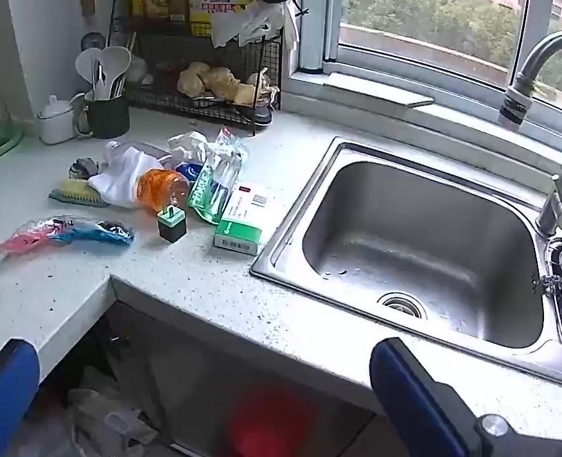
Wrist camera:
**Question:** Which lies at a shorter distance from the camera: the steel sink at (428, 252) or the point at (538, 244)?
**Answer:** The point at (538, 244)

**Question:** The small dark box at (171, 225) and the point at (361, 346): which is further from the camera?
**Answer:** The small dark box at (171, 225)

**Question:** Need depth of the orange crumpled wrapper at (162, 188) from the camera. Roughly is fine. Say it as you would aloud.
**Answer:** Fifty centimetres

